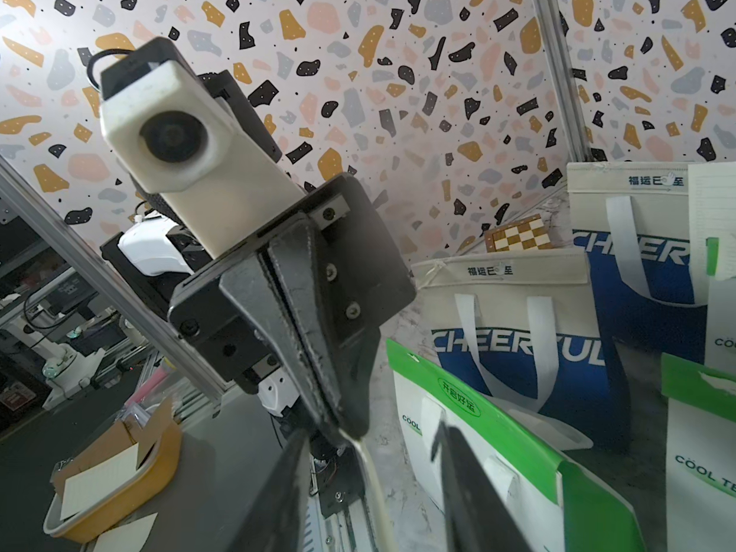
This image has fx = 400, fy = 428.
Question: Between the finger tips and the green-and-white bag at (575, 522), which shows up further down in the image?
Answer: The green-and-white bag at (575, 522).

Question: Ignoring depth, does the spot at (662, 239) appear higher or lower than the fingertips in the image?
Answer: Higher.

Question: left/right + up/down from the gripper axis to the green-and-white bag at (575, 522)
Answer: 5.3 inches to the right, 8.1 inches down.

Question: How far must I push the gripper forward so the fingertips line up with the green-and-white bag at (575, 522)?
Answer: 3.8 inches.

